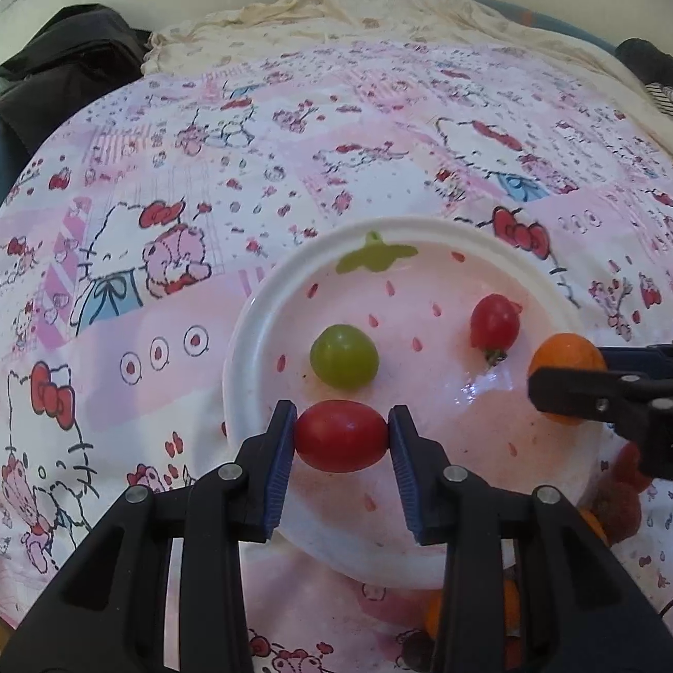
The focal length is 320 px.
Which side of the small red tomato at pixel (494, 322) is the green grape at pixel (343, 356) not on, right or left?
right
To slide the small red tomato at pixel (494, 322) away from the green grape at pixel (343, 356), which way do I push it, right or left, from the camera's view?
right
